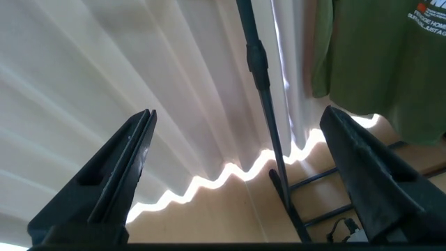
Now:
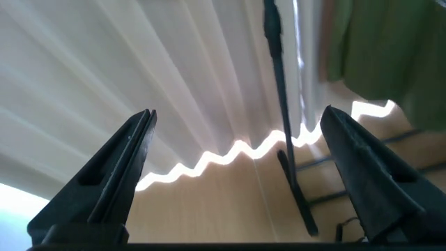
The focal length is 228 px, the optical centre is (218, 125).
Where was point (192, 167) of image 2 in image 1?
[182, 194]
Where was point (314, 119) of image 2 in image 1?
[304, 136]
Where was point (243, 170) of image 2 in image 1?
[235, 193]
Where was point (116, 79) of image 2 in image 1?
[93, 114]
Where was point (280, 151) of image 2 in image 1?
[271, 170]
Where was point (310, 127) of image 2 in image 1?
[300, 145]
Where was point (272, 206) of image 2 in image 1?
[268, 229]
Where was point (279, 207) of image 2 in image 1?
[276, 230]
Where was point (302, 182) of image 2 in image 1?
[296, 200]
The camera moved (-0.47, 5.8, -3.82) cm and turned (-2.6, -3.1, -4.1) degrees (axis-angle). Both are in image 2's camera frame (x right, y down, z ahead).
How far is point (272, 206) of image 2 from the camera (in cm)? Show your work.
In image 1: (268, 229)
Lens distortion: small
Without the rotation = (268, 229) rotated by (2.6, 3.1, 4.1) degrees = (273, 222)
Shift in y = 222 - 206 = 16 px
Pixels from centre = 222 - 125 = 97 px
Depth = (focal length * move down - pixels from centre * move ahead) / shift = (228 * 5.8 - 97 * (-3.82)) / 16 = (1322.4 - (-370.54)) / 16 = 1692.94 / 16 = 105.8 cm
